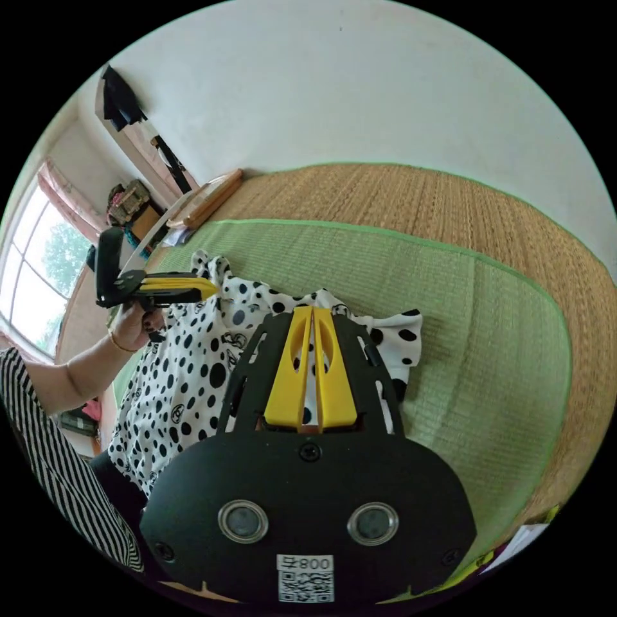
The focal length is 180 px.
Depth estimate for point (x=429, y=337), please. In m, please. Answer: 0.177m.
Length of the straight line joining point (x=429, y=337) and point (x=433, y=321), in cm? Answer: 2.0cm.
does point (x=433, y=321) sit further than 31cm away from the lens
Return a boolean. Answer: False
